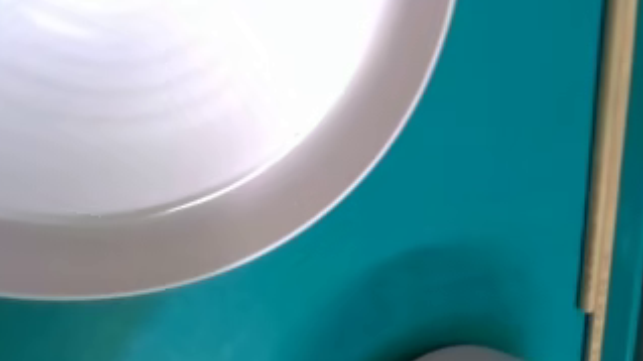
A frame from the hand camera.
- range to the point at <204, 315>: 209 mm
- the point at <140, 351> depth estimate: 203 mm
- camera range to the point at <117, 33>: 176 mm
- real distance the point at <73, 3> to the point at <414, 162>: 113 mm
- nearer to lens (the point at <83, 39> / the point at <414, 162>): the point at <83, 39>
